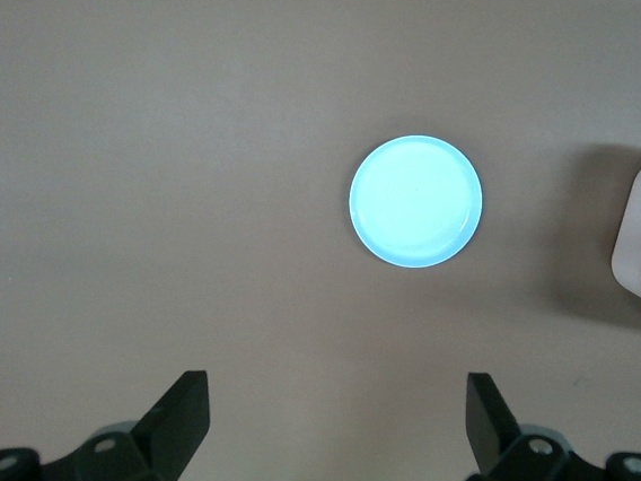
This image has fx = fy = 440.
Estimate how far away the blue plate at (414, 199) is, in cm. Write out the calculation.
Actual span ≈ 18.5 cm
Edges: (350, 201), (482, 201)
Span in the image = 482 - 350 = 132 px
Depth = focal length × actual span / span in the image = 440 × 18.5 / 132 = 61.7 cm
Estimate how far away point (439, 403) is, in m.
0.67
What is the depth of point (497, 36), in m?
0.60
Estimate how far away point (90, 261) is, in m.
0.65
